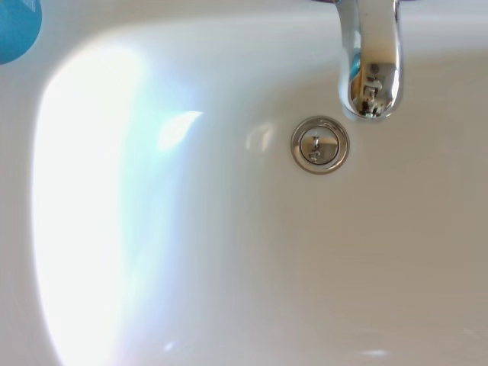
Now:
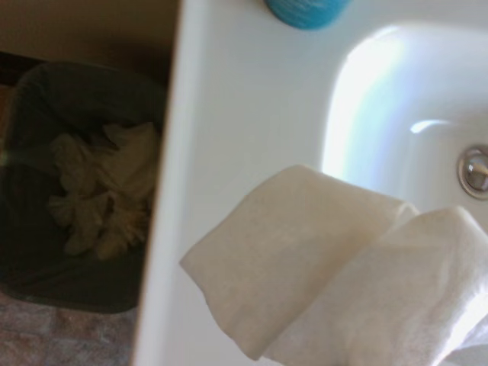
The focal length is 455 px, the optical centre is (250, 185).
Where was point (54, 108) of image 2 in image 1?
out of view
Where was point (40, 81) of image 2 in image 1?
out of view
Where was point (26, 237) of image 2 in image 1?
out of view
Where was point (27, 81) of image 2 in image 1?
out of view
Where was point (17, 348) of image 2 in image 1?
out of view
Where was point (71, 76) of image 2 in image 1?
out of view
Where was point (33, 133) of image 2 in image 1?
out of view
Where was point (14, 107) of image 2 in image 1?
out of view
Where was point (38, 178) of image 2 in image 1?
out of view
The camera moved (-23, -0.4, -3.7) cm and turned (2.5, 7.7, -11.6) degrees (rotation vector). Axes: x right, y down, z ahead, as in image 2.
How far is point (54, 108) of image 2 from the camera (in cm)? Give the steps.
Same point in image 1: out of view, so can't triangulate
Depth ≈ 77.6 cm
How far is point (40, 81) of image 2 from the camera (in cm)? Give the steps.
Same point in image 1: out of view, so can't triangulate
Depth ≈ 71.3 cm
